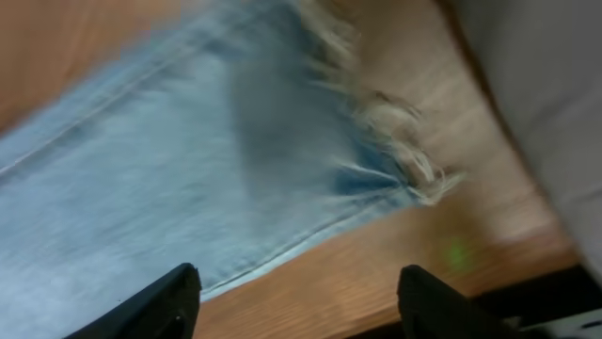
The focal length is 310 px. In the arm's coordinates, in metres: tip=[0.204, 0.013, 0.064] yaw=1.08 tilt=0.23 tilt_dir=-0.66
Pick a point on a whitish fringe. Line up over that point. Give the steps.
Whitish fringe: at (395, 141)
Going straight down, the gripper lands at: (304, 151)
Offset right in the picture ≈ 0.043 m
Offset up in the picture ≈ 0.007 m
Picture right, in the arm's axes = (cos(yaw), sin(yaw)) = (cos(1.08), sin(1.08)) = (0.471, 0.882)
Picture up, in the arm's axes = (-sin(yaw), cos(yaw)) = (-0.882, 0.471)
Move = offset right · picture right + offset up · picture up = 0.043 · (0.471, 0.882) + 0.007 · (-0.882, 0.471) = (0.014, 0.041) m
Goal = tip + move = (0.204, 0.013) + (0.014, 0.041) = (0.218, 0.054) m
Distance to move = √(0.014² + 0.041²) = 0.043 m
Lined up already (within 0.02 m)? 0.043 ≥ 0.02, so no
